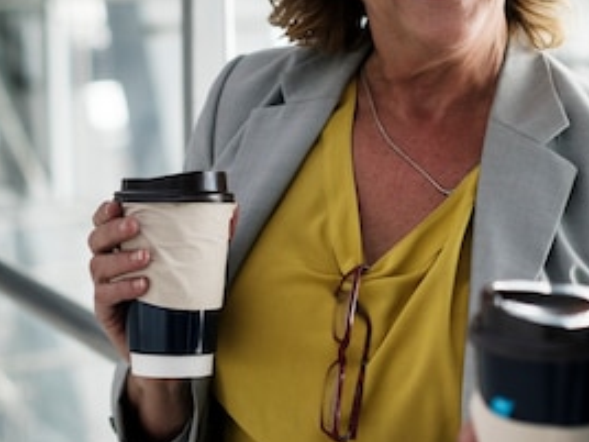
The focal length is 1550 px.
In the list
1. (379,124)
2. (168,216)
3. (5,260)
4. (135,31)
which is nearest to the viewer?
(168,216)

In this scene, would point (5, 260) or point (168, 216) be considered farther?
point (5, 260)

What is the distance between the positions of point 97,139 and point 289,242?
35.4ft

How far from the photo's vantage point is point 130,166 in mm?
11799

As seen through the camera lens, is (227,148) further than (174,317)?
Yes

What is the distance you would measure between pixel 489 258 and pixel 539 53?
257mm

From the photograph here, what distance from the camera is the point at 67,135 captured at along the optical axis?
39.9 ft

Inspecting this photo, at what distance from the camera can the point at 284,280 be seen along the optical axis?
1441 millimetres

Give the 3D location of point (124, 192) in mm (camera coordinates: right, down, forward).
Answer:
(-138, -24, 1287)

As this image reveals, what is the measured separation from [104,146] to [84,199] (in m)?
0.43

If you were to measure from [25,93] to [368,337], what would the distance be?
36.2 feet

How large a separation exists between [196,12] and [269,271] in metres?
0.67

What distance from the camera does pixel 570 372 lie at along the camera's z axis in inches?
32.9

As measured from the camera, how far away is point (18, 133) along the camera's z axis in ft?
39.5

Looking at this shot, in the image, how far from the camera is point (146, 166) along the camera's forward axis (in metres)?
11.7

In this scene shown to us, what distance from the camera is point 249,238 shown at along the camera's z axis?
1.48 m

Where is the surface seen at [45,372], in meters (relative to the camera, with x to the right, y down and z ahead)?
(-1.58, 0.96, 10.19)

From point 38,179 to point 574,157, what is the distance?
36.7 feet

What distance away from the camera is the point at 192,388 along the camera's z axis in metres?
1.48

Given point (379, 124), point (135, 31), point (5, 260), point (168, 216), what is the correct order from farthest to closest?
point (135, 31)
point (5, 260)
point (379, 124)
point (168, 216)

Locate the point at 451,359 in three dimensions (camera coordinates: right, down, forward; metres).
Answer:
(0.14, 0.12, 1.34)

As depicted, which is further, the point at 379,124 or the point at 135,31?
the point at 135,31

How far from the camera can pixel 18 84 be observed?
479 inches
